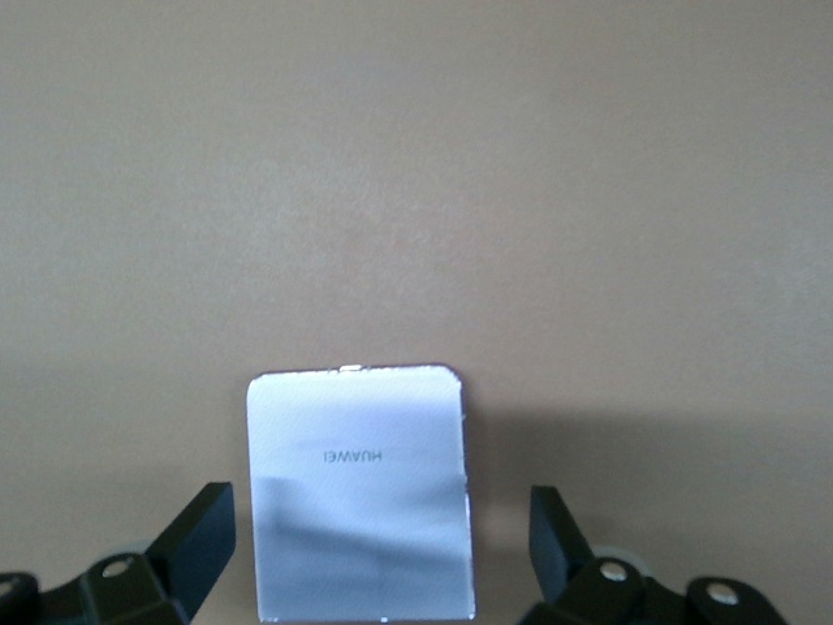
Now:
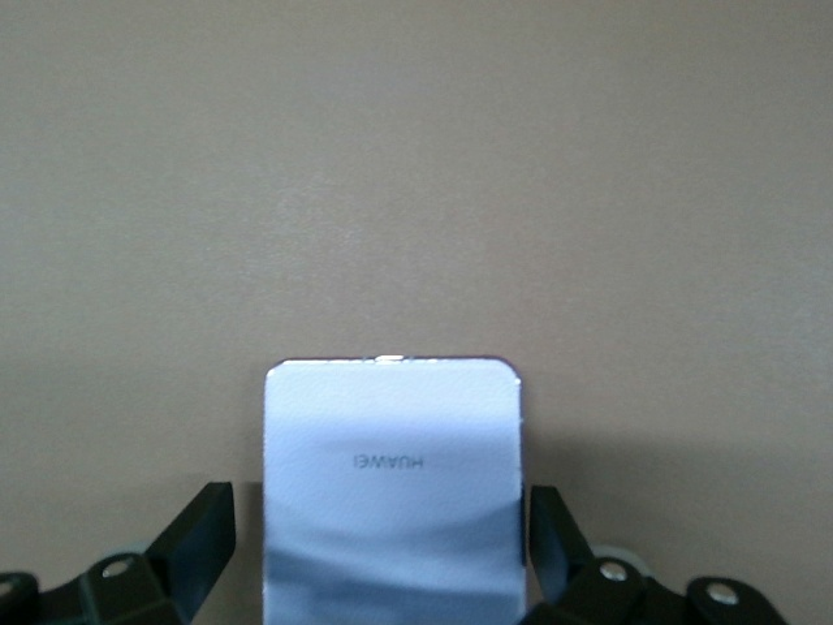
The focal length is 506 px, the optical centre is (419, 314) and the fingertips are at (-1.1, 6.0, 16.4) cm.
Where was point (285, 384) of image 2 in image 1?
[263, 395]
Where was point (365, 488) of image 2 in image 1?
[334, 479]
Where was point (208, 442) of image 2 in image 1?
[203, 443]
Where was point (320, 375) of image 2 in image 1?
[292, 386]
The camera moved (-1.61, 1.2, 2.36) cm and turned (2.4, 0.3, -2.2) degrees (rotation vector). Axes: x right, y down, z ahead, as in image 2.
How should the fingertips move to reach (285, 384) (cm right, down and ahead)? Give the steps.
In image 1: (263, 395)
Lens distortion: small
Without the rotation = (263, 395) rotated by (-2.4, -0.3, 2.2) degrees = (255, 411)
Disparity in x = 255 - 285 = -30 px
Pixels from centre = 255 - 419 = -164 px
Depth = (focal length × move right - pixels from centre × move ahead) / disparity = (506 × (-1.61) - (-164) × 2.36) / (-30) = (-814.66 - (-387.04)) / (-30) = -427.62 / (-30) = 14.3 cm
Right of the camera = (x - centre x) × depth / focal length = (285 - 419) × 14.3 / 506 = -3.8 cm
Down from the camera = (y - centre y) × depth / focal length = (384 - 314) × 14.3 / 506 = 2.0 cm
From the fingertips = (right, down, depth) - fingertips = (-3.8, 2.0, 14.3) - (-1.1, 6.0, 16.4) = (-2.7, -4.0, -2.1) cm
Between the fingers? no
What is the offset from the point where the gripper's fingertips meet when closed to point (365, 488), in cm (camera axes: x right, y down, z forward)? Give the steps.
In image 1: (334, 479)
Lens distortion: small
Without the rotation = (334, 479) rotated by (-2.4, -0.3, 2.2) degrees = (323, 499)
Disparity in x = 323 - 365 = -42 px
Pixels from centre = 323 - 419 = -96 px
Depth = (focal length × move right - pixels from centre × move ahead) / disparity = (506 × (-1.61) - (-96) × 2.36) / (-42) = (-814.66 - (-226.56)) / (-42) = -588.1 / (-42) = 14.0 cm
Right of the camera = (x - centre x) × depth / focal length = (365 - 419) × 14.0 / 506 = -1.5 cm
Down from the camera = (y - centre y) × depth / focal length = (488 - 314) × 14.0 / 506 = 4.8 cm
From the fingertips = (right, down, depth) - fingertips = (-1.5, 4.8, 14.0) - (-1.1, 6.0, 16.4) = (-0.4, -1.2, -2.4) cm
Between the fingers? maybe
